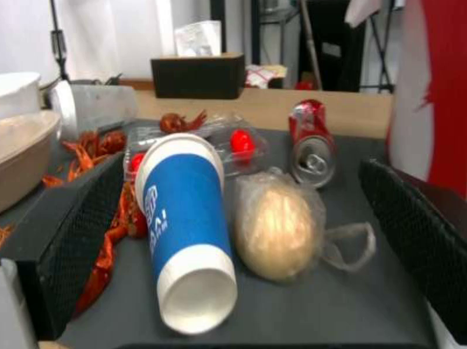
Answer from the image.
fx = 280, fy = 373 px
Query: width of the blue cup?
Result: 6.4 centimetres
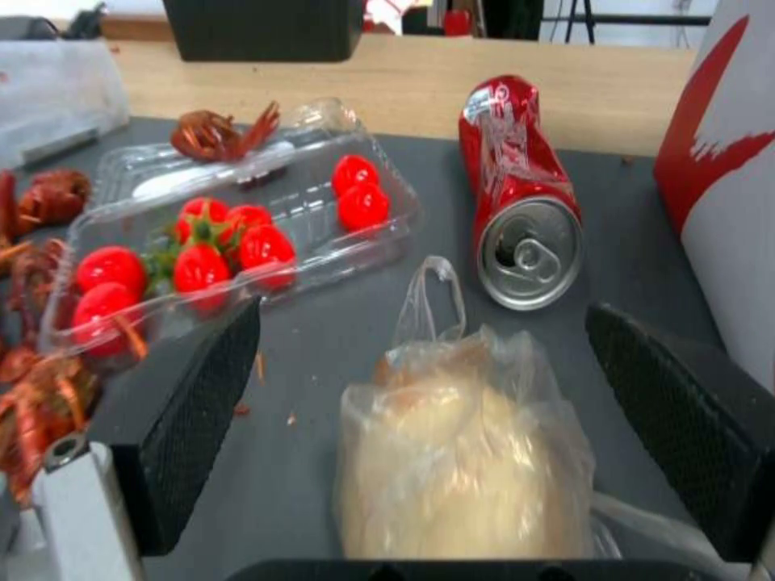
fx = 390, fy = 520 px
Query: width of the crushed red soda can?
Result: 5.2 centimetres
